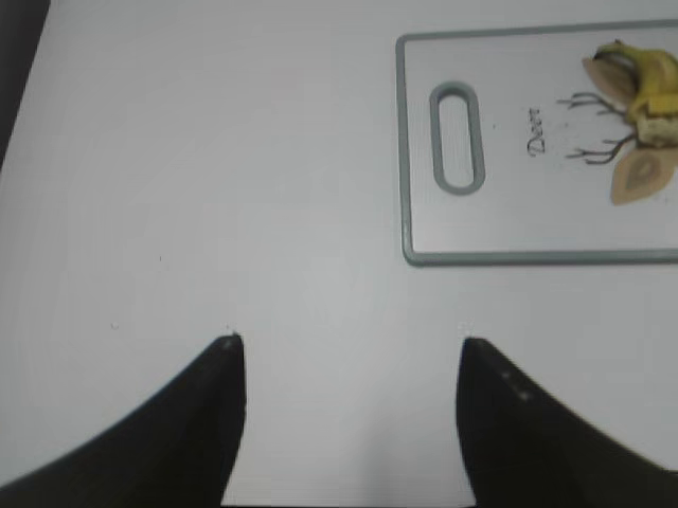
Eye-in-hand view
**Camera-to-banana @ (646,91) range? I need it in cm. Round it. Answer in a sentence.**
The camera sees the banana @ (646,91) at a depth of 42 centimeters.

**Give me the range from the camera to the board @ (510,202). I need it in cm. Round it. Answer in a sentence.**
The camera sees the board @ (510,202) at a depth of 42 centimeters.

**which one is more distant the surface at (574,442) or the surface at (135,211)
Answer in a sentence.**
Between the surface at (574,442) and the surface at (135,211), the object deeper in the scene is the surface at (135,211).

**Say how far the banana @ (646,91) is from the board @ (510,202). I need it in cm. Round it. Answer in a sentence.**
The banana @ (646,91) and the board @ (510,202) sit about 14 centimeters from each other.

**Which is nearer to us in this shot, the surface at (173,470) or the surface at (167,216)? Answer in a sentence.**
From the camera's viewpoint, the closer of the surface at (173,470) and the surface at (167,216) is the surface at (173,470).

